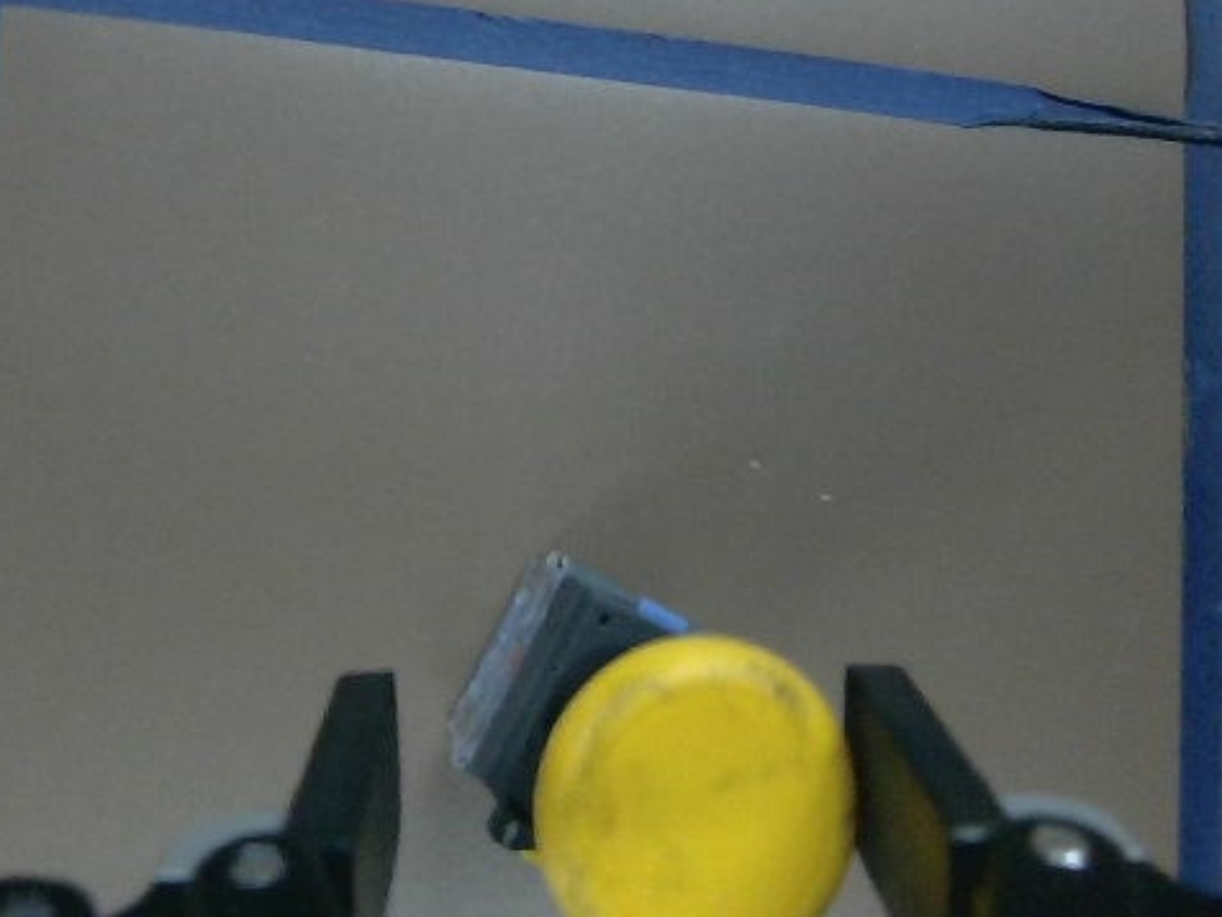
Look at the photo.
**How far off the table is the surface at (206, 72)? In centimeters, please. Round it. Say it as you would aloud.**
Zero centimetres

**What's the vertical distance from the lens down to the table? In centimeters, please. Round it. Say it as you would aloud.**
Twenty-one centimetres

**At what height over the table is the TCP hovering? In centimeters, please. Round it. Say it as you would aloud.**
Five centimetres

